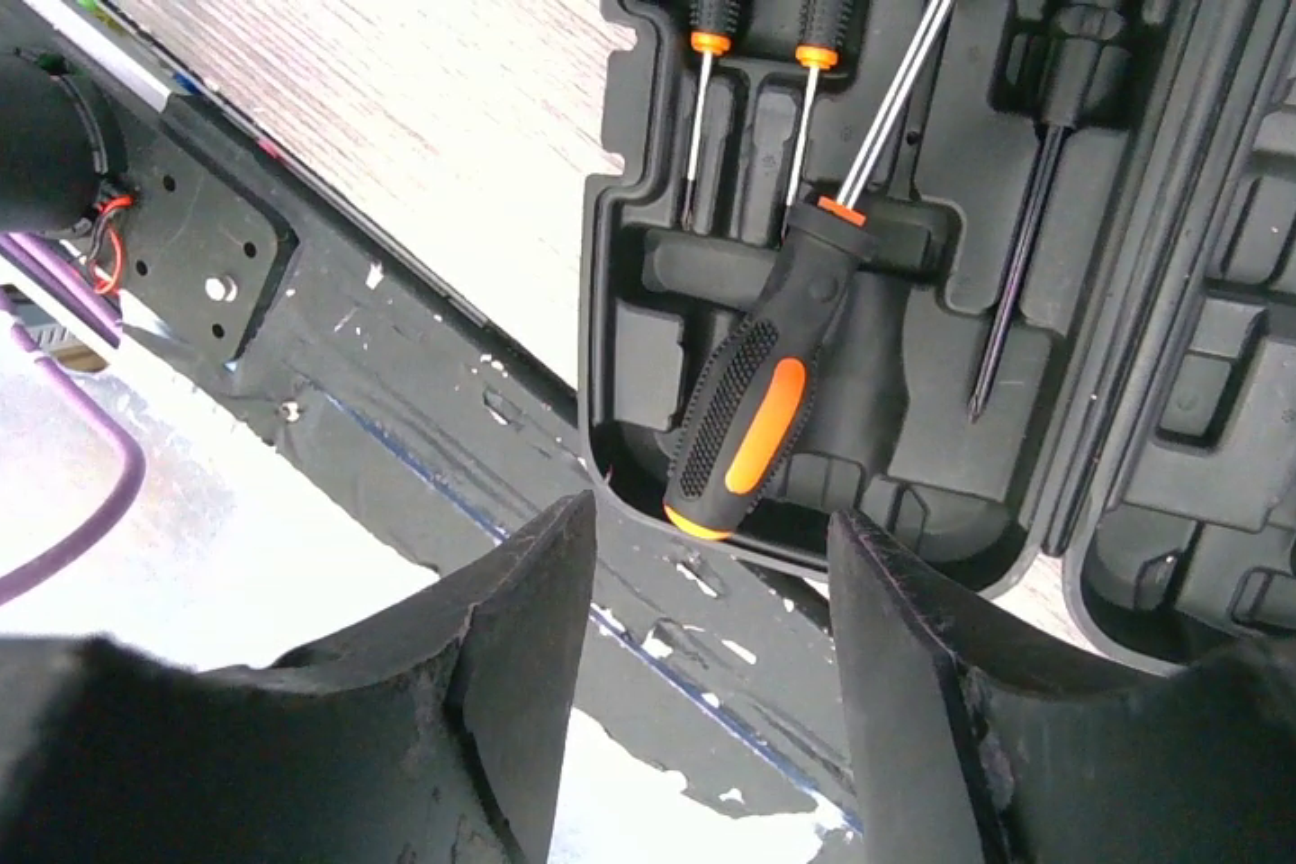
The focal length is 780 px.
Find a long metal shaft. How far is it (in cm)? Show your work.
Position in the image: (1041, 180)
Opposite edges: (971, 420), (1056, 126)
Apparent span = √((1056 - 971)² + (420 - 126)²) = 306 px
Physical span ≈ 8.0 cm
Depth = focal length × physical span / apparent span = 780 × 8.0 / 306 = 20.4 cm
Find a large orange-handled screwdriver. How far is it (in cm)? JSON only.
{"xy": [749, 404], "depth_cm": 21.3}
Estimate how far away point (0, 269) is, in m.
0.34
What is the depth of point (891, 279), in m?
0.22
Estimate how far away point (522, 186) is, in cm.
26.3
